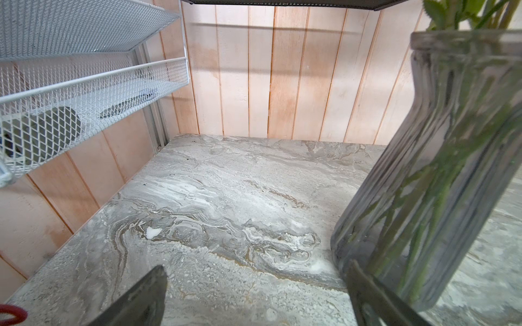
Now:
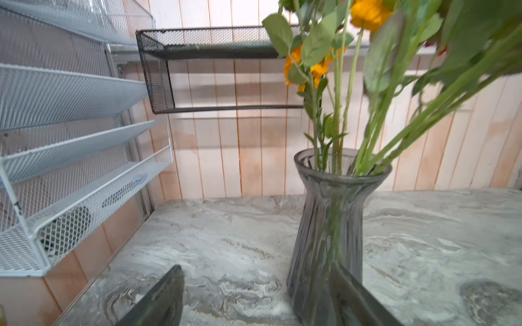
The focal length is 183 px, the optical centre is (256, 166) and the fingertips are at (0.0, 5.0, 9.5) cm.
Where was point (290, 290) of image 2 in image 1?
[341, 246]
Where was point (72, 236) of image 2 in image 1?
[51, 144]
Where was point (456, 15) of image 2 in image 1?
out of view
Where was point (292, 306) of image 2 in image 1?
[339, 267]
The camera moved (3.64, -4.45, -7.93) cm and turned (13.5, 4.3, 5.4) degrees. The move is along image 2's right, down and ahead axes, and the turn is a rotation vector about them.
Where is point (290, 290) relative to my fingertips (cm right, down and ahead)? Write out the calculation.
Match in image 1: (341, 246)
Lens distortion: small
Without the rotation = (341, 246) rotated by (-13.5, -4.3, -5.4) degrees = (345, 291)
Disparity in x = 345 - 290 = 55 px
Pixels from centre = 345 - 256 = 89 px
Depth = (focal length * move right - pixels from centre * move ahead) / disparity = (183 * 3.64 - 89 * (-7.93)) / 55 = (666.12 - (-705.77)) / 55 = 1371.89 / 55 = 24.9 cm
Right of the camera ~ 4.7 cm
Down from the camera ~ 15.8 cm
Offset = (right, down, depth) - fingertips = (4.7, 15.8, 24.9) - (0.0, 5.0, 9.5) = (4.7, 10.8, 15.4) cm
Would the fingertips close on that exact spot? no
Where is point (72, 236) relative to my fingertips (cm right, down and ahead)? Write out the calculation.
Match in image 1: (51, 144)
Lens distortion: small
Without the rotation = (51, 144) rotated by (-13.5, -4.3, -5.4) degrees = (15, 210)
Disparity in x = 15 - 72 = -57 px
Pixels from centre = 15 - 256 = -241 px
Depth = (focal length * move right - pixels from centre * move ahead) / disparity = (183 * 3.64 - (-241) * (-7.93)) / (-57) = (666.12 - 1911.13) / (-57) = -1245.01 / (-57) = 21.8 cm
Right of the camera ~ -22.0 cm
Down from the camera ~ 7.8 cm
Offset = (right, down, depth) - fingertips = (-22.0, 7.8, 21.8) - (0.0, 5.0, 9.5) = (-22.0, 2.8, 12.3) cm
Would the fingertips close on that exact spot? no
